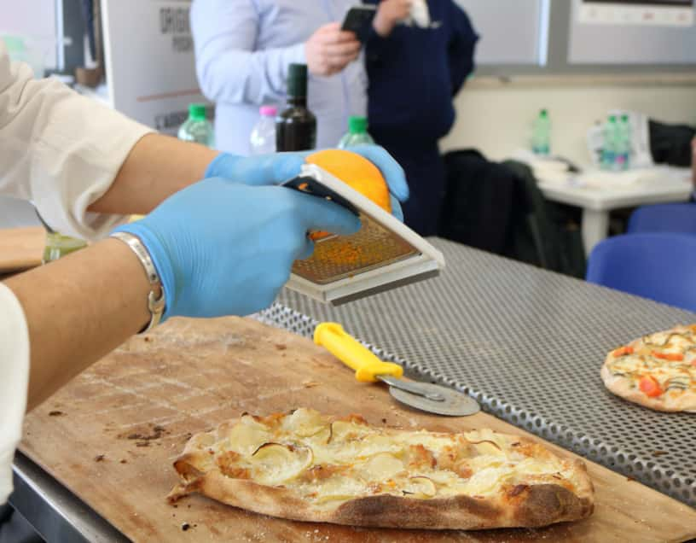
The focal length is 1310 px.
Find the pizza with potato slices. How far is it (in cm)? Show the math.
Pixel: (380, 473)
Edge pixels: (179, 459), (592, 490)
Span in pixels = sqrt((592 - 179)^2 + (490 - 459)^2) = 414 px
True span: about 32.2 cm
Distance = focal length * true span / span in pixels = 1310 * 32.2 / 414 = 101.9 cm
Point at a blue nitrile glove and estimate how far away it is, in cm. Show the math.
Pixel: (232, 244)
Edge pixels: (155, 263), (356, 217)
Span in pixels = sqrt((356 - 155)^2 + (263 - 217)^2) = 206 px
True span: about 15.9 cm
Distance = focal length * true span / span in pixels = 1310 * 15.9 / 206 = 101.1 cm
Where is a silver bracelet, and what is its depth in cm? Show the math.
Pixel: (151, 277)
Edge pixels: (131, 234), (159, 323)
Span in pixels = sqrt((159 - 131)^2 + (323 - 234)^2) = 93 px
True span: about 6.8 cm
Distance = focal length * true span / span in pixels = 1310 * 6.8 / 93 = 95.8 cm
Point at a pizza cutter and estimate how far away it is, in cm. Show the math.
Pixel: (392, 376)
Edge pixels: (314, 333), (472, 413)
Span in pixels = sqrt((472 - 314)^2 + (413 - 333)^2) = 177 px
True span: about 16.4 cm
Distance = focal length * true span / span in pixels = 1310 * 16.4 / 177 = 121.4 cm
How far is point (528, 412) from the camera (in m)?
1.142
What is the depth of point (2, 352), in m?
0.865
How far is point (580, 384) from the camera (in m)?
1.210
